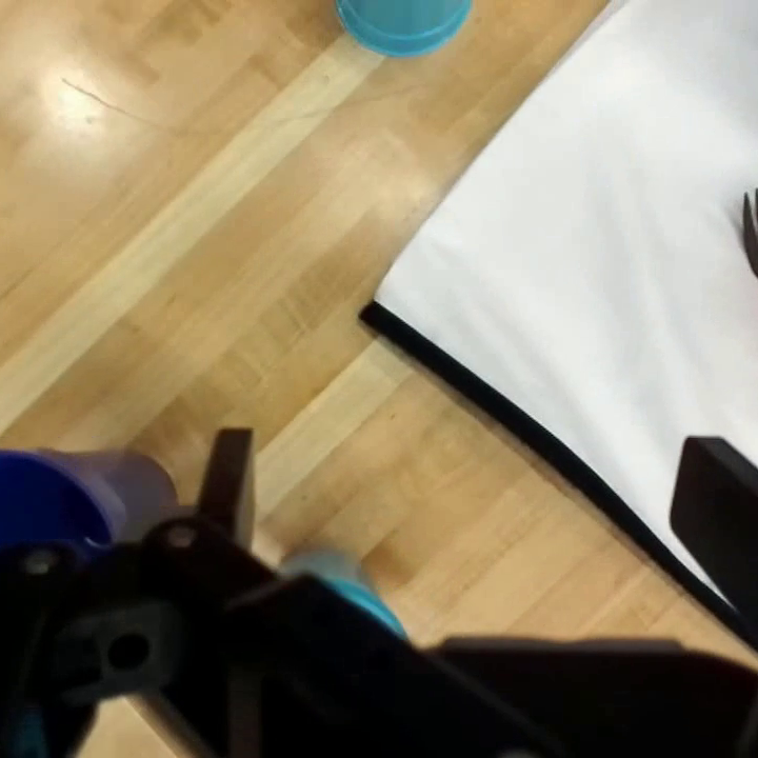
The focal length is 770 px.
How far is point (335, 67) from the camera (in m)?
0.420
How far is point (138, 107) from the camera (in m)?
0.421
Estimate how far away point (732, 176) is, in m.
0.412
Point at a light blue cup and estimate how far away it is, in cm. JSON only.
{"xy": [385, 33], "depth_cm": 40.2}
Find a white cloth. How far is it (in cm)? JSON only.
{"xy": [573, 280], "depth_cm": 41.0}
